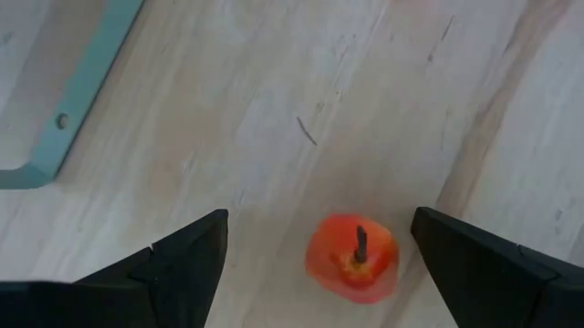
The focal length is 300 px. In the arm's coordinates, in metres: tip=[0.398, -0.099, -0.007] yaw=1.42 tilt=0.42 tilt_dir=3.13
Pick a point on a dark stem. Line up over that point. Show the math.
Dark stem: pixel (361, 235)
Going straight down, the gripper lands at: (321, 218)
Gap right in the picture ≈ 0.013 m
Gap up in the picture ≈ -0.004 m
Picture right, in the arm's axes = (cos(yaw), sin(yaw)) = (cos(1.42), sin(1.42)) = (0.150, 0.989)
Picture up, in the arm's axes = (-sin(yaw), cos(yaw)) = (-0.989, 0.150)
Move = gap right × picture right + gap up × picture up = 0.013 × (0.150, 0.989) + (-0.004) × (-0.989, 0.150) = (0.006, 0.012) m
Target = tip + move = (0.398, -0.099) + (0.006, 0.012) = (0.404, -0.087) m
Distance to move = √(0.006² + 0.012²) = 0.013 m
Already lined up (within 0.02 m)? 0.013 < 0.02, so yes
